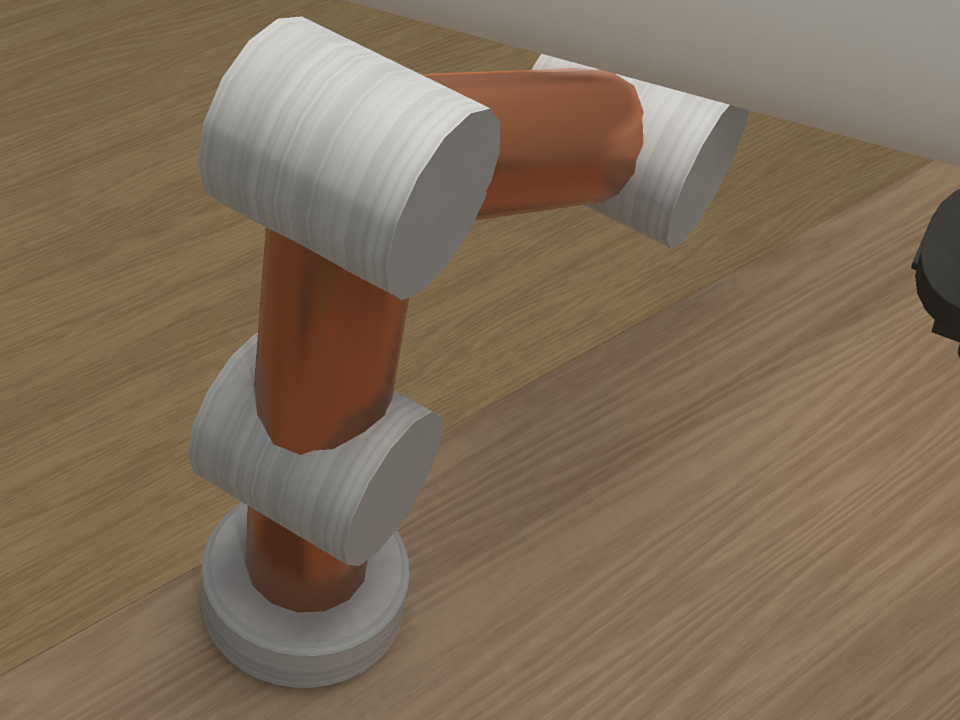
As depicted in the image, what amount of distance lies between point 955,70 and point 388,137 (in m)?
0.223

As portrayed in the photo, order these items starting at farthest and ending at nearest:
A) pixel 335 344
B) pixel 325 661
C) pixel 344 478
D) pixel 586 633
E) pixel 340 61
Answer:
1. pixel 586 633
2. pixel 325 661
3. pixel 344 478
4. pixel 335 344
5. pixel 340 61

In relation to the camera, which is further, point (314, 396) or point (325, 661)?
point (325, 661)

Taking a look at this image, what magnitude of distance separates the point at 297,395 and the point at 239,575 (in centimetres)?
14.5

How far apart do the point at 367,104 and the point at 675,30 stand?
229 millimetres

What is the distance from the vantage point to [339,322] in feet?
1.883

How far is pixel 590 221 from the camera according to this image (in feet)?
6.519

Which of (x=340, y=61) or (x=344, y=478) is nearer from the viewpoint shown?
(x=340, y=61)

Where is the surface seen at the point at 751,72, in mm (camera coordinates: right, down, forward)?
(56, -59, 321)

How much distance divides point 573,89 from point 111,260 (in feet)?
4.276

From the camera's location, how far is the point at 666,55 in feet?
1.021

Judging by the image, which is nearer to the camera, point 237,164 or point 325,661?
point 237,164

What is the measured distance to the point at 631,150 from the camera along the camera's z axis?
633mm

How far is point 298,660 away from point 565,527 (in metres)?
0.169

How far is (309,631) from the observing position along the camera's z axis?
700 millimetres

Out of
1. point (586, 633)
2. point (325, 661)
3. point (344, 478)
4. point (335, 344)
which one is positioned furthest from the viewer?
point (586, 633)

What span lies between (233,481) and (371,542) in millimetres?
63

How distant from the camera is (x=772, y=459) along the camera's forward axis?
85.1 centimetres

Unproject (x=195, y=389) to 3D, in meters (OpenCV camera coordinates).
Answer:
(-0.311, 0.032, 1.715)

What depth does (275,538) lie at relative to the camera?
671 mm

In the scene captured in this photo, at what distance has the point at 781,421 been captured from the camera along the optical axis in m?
0.871

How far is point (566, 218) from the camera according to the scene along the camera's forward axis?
1.985 metres

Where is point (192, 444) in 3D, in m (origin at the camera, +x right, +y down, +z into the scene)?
(-0.118, 0.035, 0.646)
